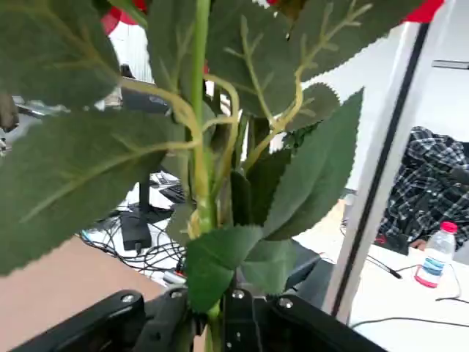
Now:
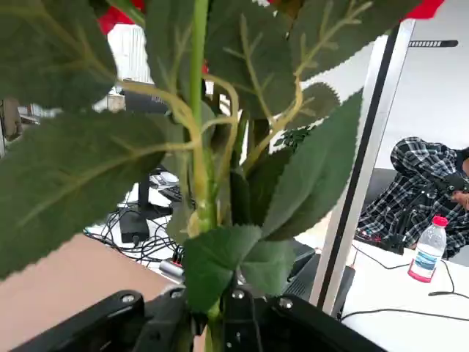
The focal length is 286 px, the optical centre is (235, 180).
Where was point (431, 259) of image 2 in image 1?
[438, 265]
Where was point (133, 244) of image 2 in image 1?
[135, 252]
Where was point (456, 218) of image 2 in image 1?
[460, 211]
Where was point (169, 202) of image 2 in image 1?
[170, 203]
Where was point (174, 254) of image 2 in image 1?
[177, 264]
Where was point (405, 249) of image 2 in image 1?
[411, 249]
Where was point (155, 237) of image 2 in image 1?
[158, 244]
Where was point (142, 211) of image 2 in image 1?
[143, 215]
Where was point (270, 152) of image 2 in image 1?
moved
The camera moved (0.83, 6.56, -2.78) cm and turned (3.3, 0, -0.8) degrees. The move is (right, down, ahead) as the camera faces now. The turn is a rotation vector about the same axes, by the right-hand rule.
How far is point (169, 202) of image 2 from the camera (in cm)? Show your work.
Same point in image 1: (170, 203)
Lens distortion: small
Without the rotation = (170, 203) rotated by (-3.3, 0, 0.8) degrees = (169, 219)
Parallax in y = 219 - 202 = 17 px
Pixels from centre = 219 - 180 = 39 px
Depth = (focal length · move down - pixels from centre · move ahead) / parallax = (286 · 6.56 - 39 · (-2.78)) / 17 = (1876.16 - (-108.42)) / 17 = 1984.58 / 17 = 116.7 cm
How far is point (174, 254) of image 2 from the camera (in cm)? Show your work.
Same point in image 1: (177, 264)
Lens distortion: small
Without the rotation = (177, 264) rotated by (-3.3, 0, 0.8) degrees = (175, 281)
Parallax in y = 281 - 254 = 27 px
Pixels from centre = 281 - 180 = 101 px
Depth = (focal length · move down - pixels from centre · move ahead) / parallax = (286 · 6.56 - 101 · (-2.78)) / 27 = (1876.16 - (-280.78)) / 27 = 2156.94 / 27 = 79.9 cm
